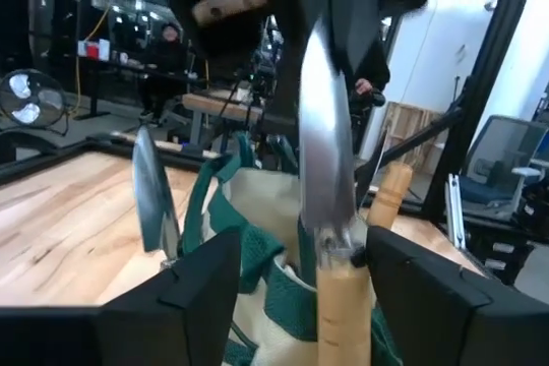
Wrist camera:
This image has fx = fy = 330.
[INFO] jaw tip to the silver blade near <324, 116> distance (mm): 42
